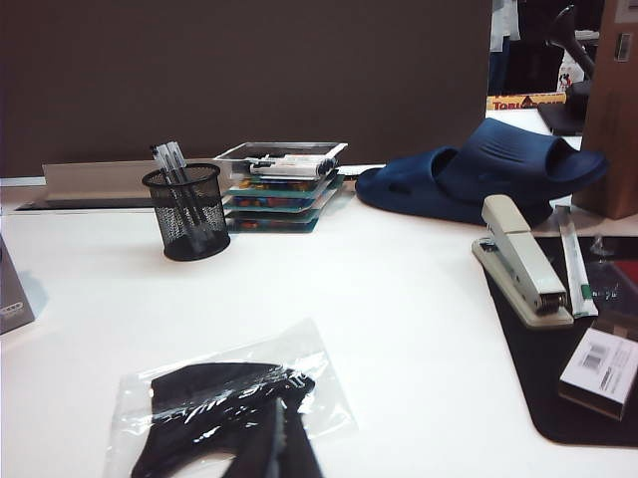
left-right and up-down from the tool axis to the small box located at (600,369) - 19.0 centimetres right / 15.3 centimetres down.
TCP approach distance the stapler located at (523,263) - 26.1 centimetres.
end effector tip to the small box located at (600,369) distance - 28.9 centimetres.
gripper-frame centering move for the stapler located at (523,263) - 17.3 centimetres right / 14.0 centimetres down.
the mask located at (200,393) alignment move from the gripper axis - 8.8 centimetres left / 19.7 centimetres down.
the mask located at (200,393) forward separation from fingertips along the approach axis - 16.6 centimetres.
